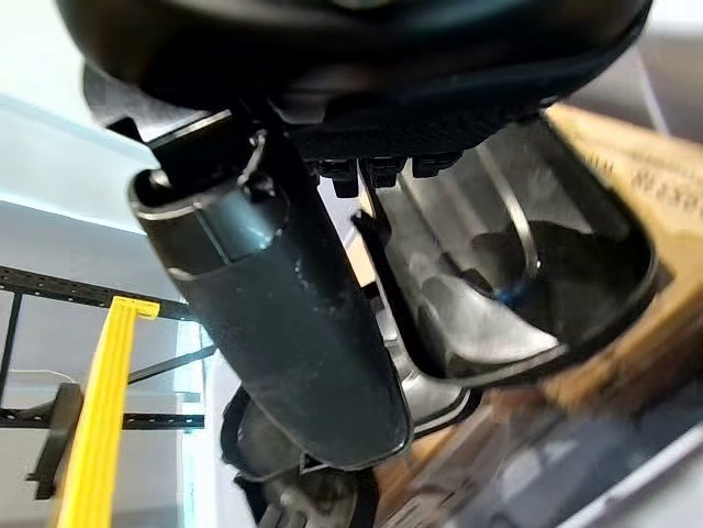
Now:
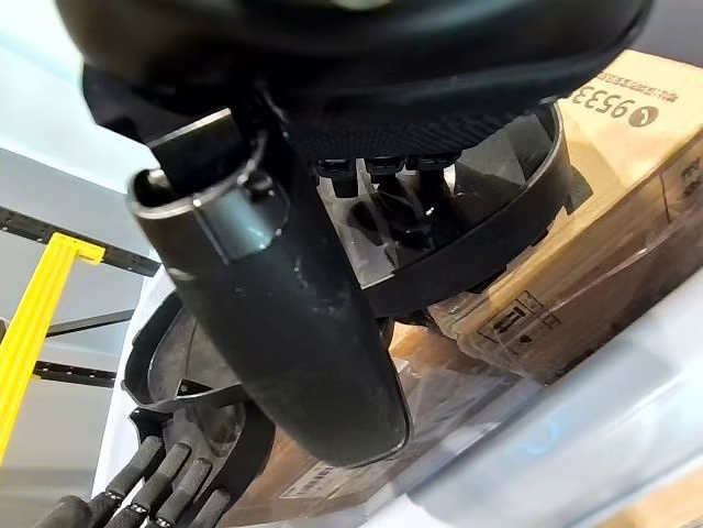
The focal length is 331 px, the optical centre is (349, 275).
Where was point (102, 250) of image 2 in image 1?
[157, 305]
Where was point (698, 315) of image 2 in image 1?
out of view
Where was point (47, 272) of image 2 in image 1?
[115, 335]
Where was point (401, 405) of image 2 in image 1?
on the gripper
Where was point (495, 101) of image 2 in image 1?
on the gripper
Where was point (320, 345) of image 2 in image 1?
on the gripper
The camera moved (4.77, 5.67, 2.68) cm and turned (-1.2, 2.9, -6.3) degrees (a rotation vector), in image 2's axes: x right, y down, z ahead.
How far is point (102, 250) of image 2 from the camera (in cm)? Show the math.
In image 1: (157, 305)
Lens distortion: small
Corrected for the turn = (157, 305) rotated by (1.2, -2.9, 6.3) degrees = (132, 276)
Parallax in x = 132 - 102 = 30 px
Pixels from centre = 132 - 349 = -217 px
Depth = (focal length * move right - pixels from centre * move ahead) / parallax = (331 * 4.77 - (-217) * 2.68) / 30 = (1578.87 - (-581.56)) / 30 = 2160.43 / 30 = 72.0 cm
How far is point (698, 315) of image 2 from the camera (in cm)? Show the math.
In image 1: out of view, so can't triangulate
Estimated depth ~ 11.8 cm
